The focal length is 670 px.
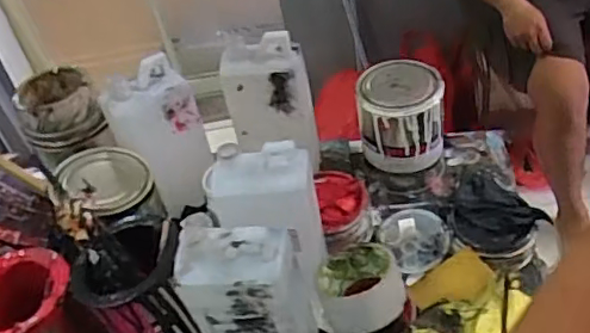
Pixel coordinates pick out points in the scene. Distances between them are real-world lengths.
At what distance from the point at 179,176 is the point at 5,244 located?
0.696 feet

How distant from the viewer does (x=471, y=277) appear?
72.4 centimetres

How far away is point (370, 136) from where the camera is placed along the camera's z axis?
848 mm

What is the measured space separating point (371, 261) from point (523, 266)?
194 millimetres

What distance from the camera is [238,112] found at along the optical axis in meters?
0.83

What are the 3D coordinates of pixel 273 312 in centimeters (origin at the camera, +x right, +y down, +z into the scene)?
(-1.7, 12.8, 59.7)

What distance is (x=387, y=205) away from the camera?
2.856 feet

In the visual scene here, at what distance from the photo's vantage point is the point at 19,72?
7.827 feet

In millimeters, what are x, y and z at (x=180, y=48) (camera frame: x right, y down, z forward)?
(-400, -420, 2391)

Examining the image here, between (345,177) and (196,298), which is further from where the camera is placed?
(345,177)

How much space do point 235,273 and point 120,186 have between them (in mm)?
237

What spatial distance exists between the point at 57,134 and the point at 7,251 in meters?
0.15

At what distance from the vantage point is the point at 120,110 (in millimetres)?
781

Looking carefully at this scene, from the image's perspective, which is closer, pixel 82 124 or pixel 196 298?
pixel 196 298

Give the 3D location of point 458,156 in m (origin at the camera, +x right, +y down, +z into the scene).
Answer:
(0.233, -0.014, 0.930)

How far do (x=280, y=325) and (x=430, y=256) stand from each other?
26.1cm

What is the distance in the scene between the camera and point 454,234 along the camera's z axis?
30.60 inches

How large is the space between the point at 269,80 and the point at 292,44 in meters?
0.05

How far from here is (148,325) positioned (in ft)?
2.14

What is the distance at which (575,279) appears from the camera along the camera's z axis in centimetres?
39.2
